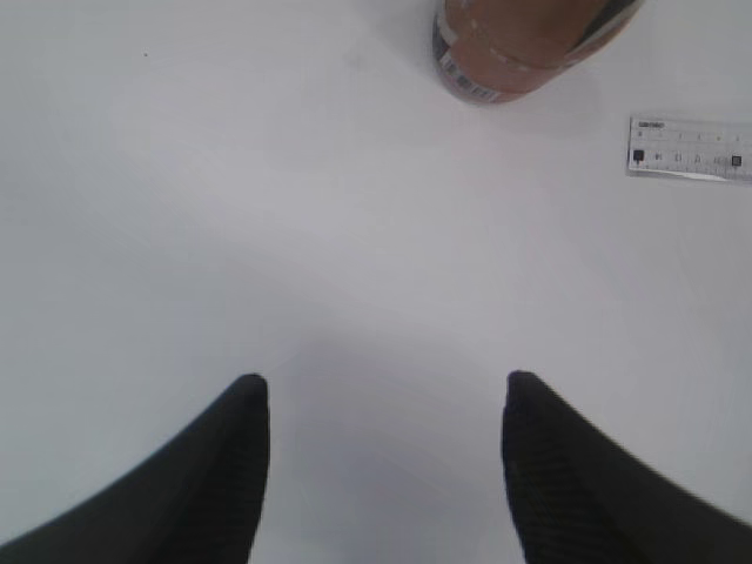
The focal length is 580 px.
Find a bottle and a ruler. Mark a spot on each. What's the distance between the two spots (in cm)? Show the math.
Bottle: at (499, 49), depth ≈ 20.8 cm
Ruler: at (675, 147), depth ≈ 28.8 cm
Difference in the image plane ≈ 10.5 cm
Depth difference = 28.8 − 20.8 = 8.0 cm
Straight-line distance = √(difference in the image plane² + depth difference²) = √(10.5² + 8.0²) = 13.2 cm
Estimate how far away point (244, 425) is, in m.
0.100
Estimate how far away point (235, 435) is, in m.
0.095
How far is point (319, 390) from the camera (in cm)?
26.5
